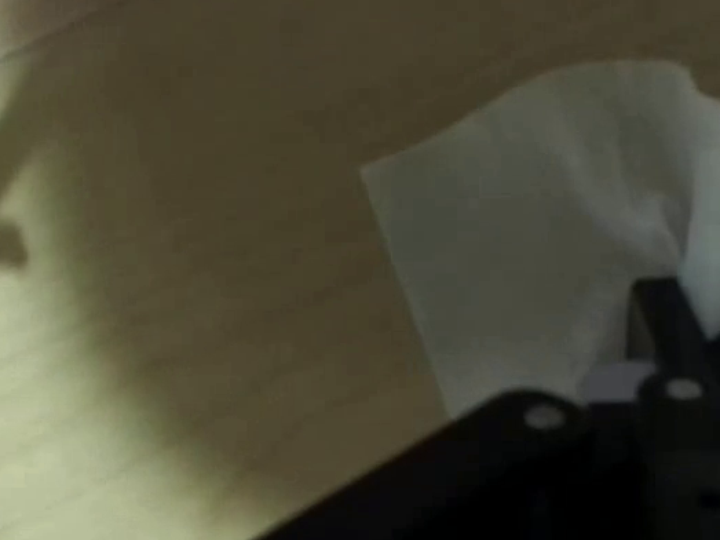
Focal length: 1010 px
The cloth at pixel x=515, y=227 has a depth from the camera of 17.3 centimetres.
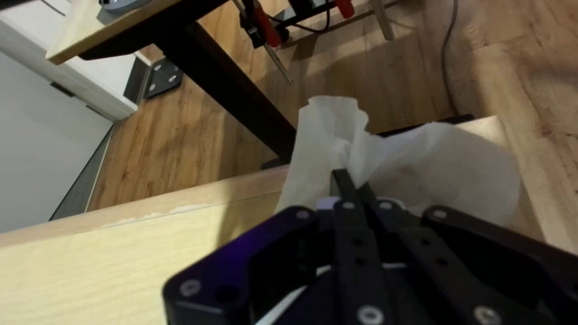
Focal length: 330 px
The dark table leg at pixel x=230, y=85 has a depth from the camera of 70.9 centimetres.
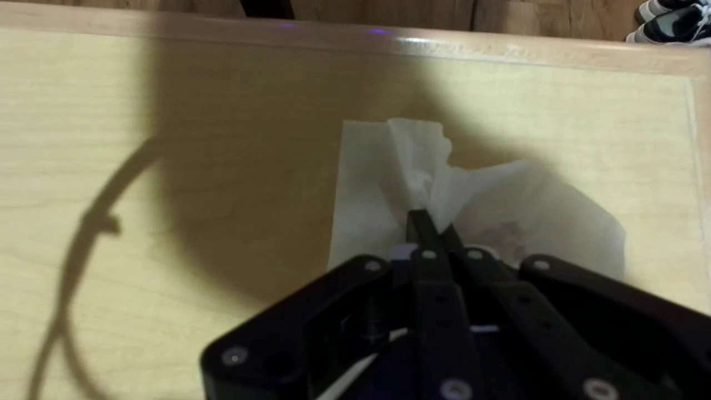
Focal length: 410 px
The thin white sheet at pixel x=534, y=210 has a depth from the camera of 16.5 centimetres.
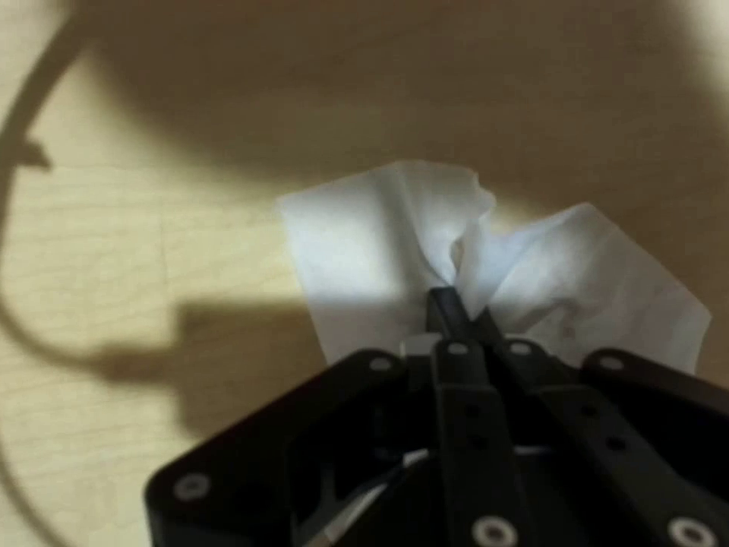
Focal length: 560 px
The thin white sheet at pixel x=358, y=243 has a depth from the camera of 17.6 centimetres.
